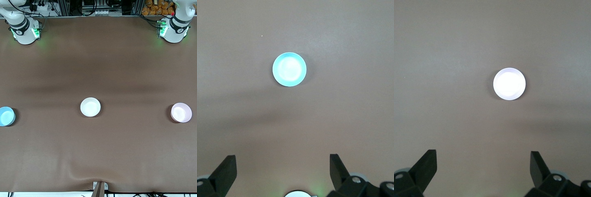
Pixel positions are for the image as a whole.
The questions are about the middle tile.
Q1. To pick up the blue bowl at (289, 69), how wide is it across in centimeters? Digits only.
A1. 12.6

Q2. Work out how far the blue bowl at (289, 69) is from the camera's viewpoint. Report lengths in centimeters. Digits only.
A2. 60.2

